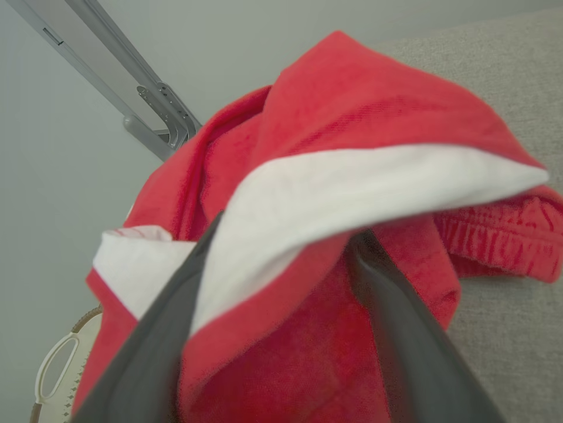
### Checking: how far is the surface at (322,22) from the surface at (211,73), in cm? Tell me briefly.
About 29.9 cm, straight-line.

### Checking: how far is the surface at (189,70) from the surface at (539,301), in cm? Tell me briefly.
About 76.7 cm, straight-line.

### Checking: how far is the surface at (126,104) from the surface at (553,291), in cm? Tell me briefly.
About 76.3 cm, straight-line.

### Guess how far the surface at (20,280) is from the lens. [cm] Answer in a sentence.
I'd estimate 48.1 cm.

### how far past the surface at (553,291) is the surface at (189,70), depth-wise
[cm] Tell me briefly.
56.8 cm farther.

